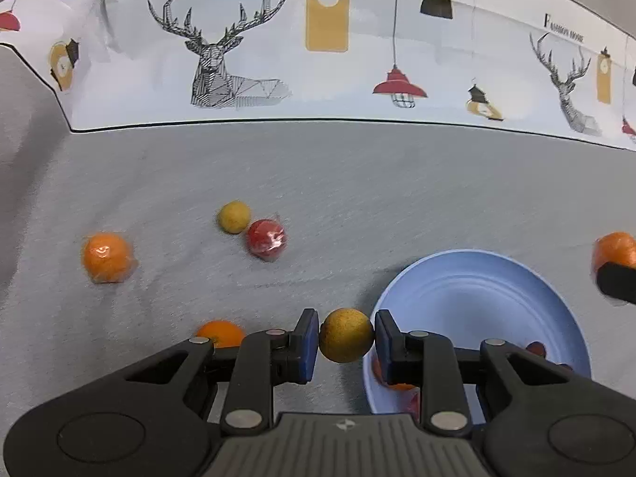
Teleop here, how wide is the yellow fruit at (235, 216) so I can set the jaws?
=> 1.2 in
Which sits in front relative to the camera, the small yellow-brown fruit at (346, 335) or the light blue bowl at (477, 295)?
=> the small yellow-brown fruit
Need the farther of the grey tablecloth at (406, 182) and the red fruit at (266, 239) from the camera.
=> the grey tablecloth
